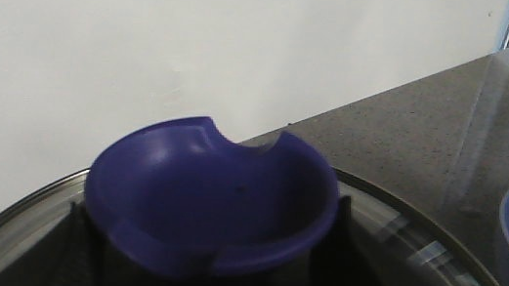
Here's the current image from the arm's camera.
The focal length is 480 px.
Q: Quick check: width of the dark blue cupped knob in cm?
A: 5.2 centimeters
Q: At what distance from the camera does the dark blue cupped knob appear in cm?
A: 11.7 centimeters
